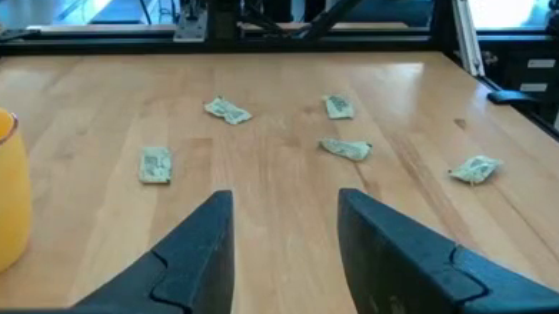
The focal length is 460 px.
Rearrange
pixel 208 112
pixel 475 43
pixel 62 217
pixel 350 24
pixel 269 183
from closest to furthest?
pixel 62 217 < pixel 269 183 < pixel 208 112 < pixel 475 43 < pixel 350 24

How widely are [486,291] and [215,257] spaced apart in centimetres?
3.9

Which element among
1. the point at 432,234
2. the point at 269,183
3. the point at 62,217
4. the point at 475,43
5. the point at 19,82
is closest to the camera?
the point at 432,234

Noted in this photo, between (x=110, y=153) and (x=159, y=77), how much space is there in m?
0.21

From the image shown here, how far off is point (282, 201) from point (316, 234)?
49mm

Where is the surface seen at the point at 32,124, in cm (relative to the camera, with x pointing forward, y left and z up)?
(50.5, 28.4, 3.6)

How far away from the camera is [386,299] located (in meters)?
0.08

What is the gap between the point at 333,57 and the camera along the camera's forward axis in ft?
2.39

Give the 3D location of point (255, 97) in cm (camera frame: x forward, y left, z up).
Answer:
(58.9, 3.2, 7.6)

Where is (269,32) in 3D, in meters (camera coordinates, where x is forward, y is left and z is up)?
(0.760, 0.018, 0.208)

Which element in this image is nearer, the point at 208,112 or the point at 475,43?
the point at 208,112

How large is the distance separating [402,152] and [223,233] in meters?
0.43

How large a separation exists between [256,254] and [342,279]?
0.209ft

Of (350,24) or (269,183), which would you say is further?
(350,24)

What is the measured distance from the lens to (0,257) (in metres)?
0.31

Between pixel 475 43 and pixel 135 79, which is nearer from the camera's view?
pixel 135 79

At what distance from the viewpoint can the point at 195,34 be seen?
2.427ft

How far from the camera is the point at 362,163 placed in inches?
18.34

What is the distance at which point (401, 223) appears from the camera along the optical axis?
89 millimetres

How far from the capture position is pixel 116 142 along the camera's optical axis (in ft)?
1.58

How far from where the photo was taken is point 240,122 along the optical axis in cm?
53.0

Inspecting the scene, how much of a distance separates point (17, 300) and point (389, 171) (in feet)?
1.08

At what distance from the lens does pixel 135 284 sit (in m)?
0.06
